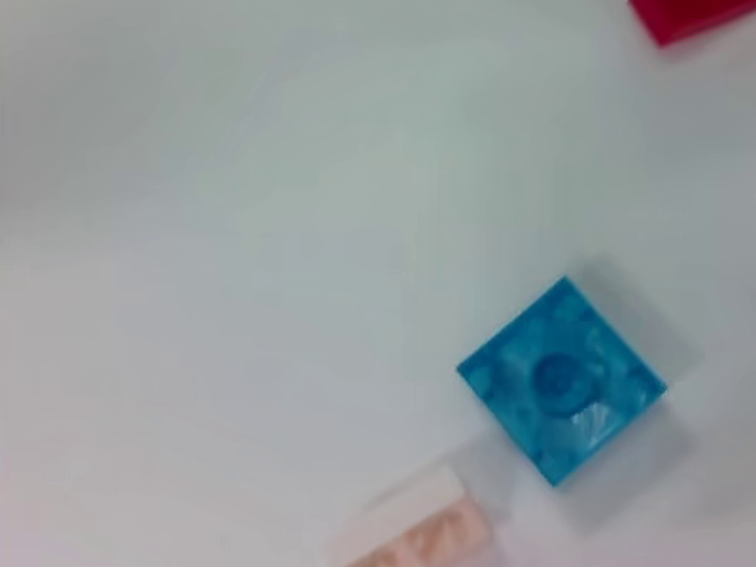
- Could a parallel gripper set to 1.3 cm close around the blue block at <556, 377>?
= no
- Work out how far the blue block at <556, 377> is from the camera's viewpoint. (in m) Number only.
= 0.231
